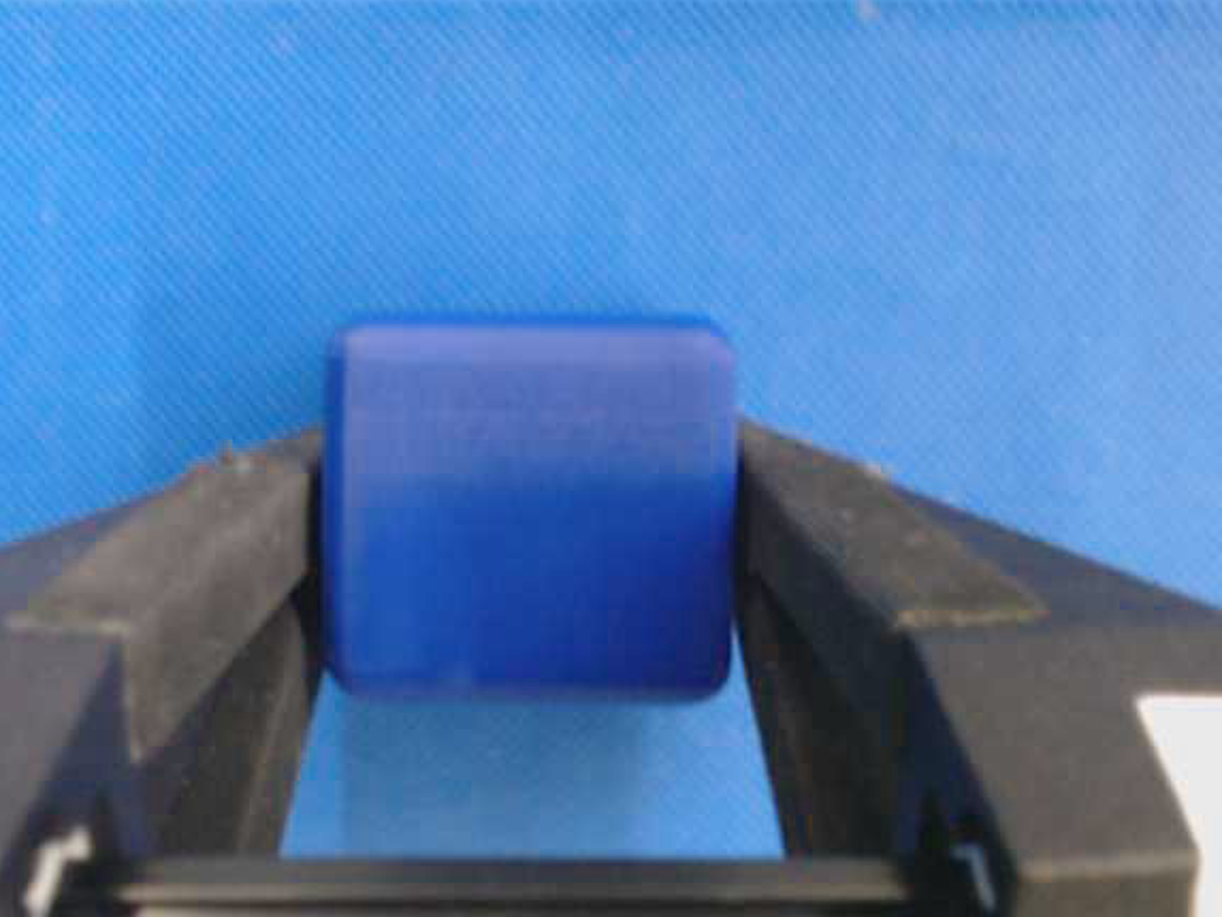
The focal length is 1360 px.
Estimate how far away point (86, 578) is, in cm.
10.4
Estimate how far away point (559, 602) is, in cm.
13.3
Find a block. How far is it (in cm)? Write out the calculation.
Location: (527, 478)
Edges: (323, 508), (732, 508)
Size in the image = 732 − 323 = 409 px
True size ≈ 4.0 cm
Depth = focal length × true size ÷ size in the image = 1360 × 4.0 ÷ 409 = 13.3 cm
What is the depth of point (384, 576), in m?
0.133
